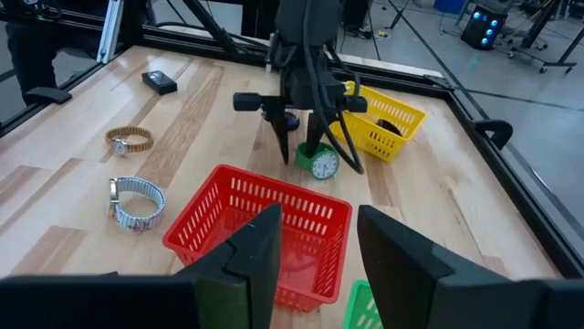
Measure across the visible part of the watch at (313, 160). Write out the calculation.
Actual size ≈ 6.0 cm
Edges: (296, 160), (338, 160)
Size in the image = 338 - 296 = 42 px
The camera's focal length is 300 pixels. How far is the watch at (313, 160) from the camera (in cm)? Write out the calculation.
Depth = focal length * actual size / size in the image = 300 * 6.0 / 42 = 42.9 cm
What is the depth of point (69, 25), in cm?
63.6
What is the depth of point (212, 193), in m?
0.316
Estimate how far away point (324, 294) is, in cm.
25.4
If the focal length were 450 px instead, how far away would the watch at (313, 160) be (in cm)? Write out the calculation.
Depth = focal length * actual size / size in the image = 450 * 6.0 / 42 = 64.3 cm
